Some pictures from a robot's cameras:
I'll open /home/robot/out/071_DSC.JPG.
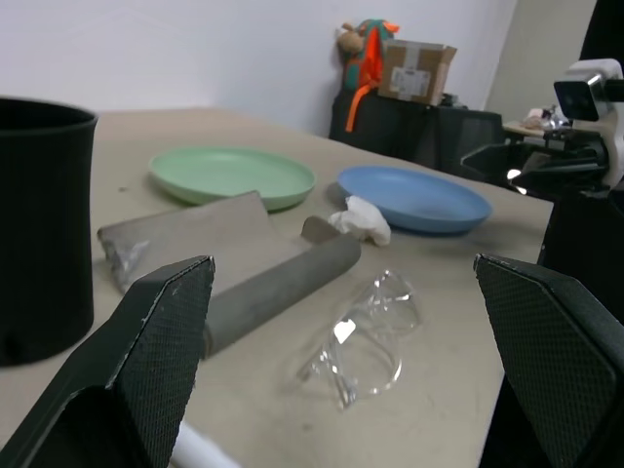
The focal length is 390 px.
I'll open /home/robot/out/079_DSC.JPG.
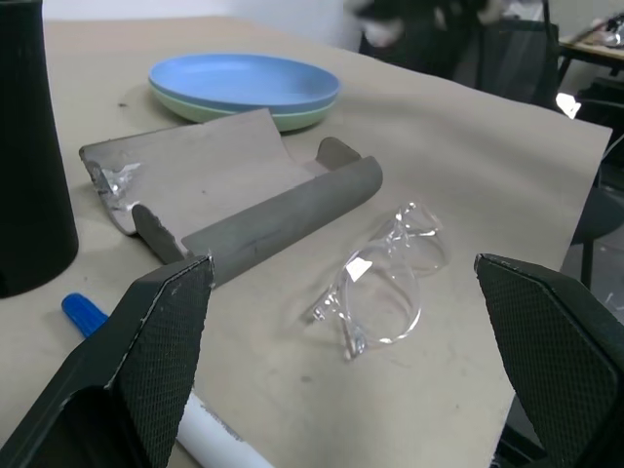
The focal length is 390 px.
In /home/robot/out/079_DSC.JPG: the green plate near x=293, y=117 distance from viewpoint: 0.312 m
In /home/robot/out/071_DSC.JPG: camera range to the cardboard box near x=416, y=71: 1.118 m
